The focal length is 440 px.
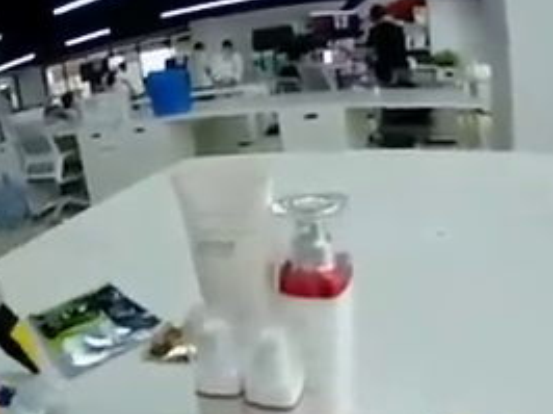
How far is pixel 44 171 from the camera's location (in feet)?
10.482

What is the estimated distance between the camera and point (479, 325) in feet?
1.225

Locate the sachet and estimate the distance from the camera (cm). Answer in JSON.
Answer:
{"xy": [32, 400], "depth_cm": 27.9}

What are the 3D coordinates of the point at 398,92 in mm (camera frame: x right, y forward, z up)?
(879, 2966, 817)

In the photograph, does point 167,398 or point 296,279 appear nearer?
point 296,279

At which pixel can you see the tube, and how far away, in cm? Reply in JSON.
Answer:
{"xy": [225, 244], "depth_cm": 24.5}

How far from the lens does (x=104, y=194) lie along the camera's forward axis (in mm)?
3004

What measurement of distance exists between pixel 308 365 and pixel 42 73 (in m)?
5.627

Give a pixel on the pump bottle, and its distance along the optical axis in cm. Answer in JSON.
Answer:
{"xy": [314, 317], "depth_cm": 23.0}

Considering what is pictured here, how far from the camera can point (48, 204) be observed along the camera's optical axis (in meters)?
3.311

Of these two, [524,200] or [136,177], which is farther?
[136,177]

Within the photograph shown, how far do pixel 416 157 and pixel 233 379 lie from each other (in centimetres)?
94.7

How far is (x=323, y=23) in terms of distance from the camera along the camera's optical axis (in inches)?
183.81

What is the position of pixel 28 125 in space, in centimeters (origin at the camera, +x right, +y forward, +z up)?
(-205.6, 319.9, 72.3)

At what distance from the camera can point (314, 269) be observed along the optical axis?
23.3cm

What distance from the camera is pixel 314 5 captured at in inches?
193.12

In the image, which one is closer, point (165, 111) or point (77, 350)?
point (77, 350)

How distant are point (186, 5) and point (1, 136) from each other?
113.21 inches

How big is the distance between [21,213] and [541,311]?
11.890ft

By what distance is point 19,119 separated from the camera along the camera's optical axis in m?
3.234
